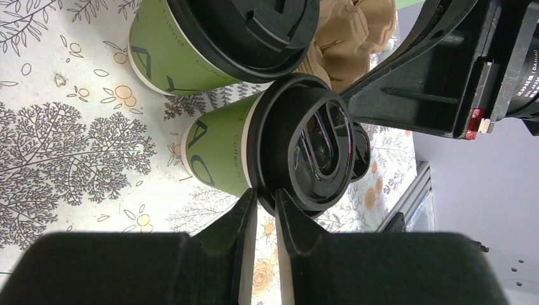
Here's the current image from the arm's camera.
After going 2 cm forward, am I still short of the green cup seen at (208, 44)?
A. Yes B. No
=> A
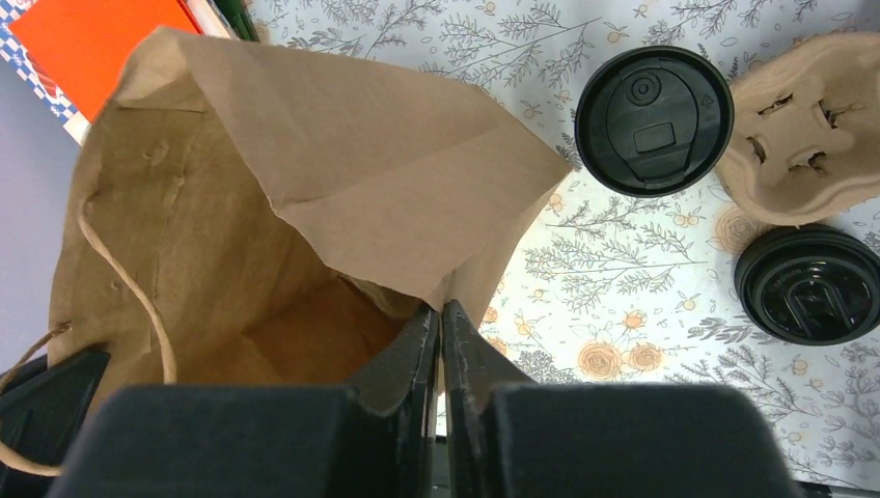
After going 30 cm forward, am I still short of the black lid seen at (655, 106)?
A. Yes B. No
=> B
